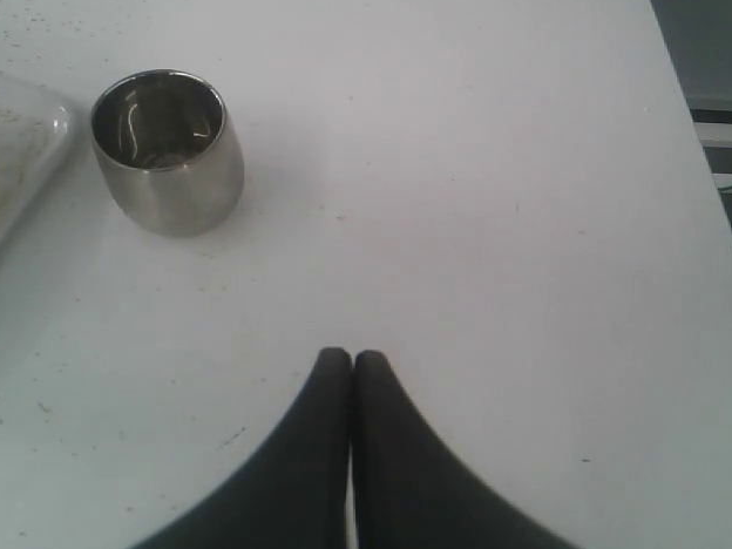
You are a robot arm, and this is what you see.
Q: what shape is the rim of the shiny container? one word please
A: round
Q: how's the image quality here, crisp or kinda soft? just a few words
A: a bit soft and hazy
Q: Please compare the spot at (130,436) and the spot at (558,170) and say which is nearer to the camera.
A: the spot at (130,436)
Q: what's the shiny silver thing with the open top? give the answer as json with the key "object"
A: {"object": "metal cup"}
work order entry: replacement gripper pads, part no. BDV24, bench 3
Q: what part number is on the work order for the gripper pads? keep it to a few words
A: part no. BDV24
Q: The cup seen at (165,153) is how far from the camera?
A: 39.1 cm
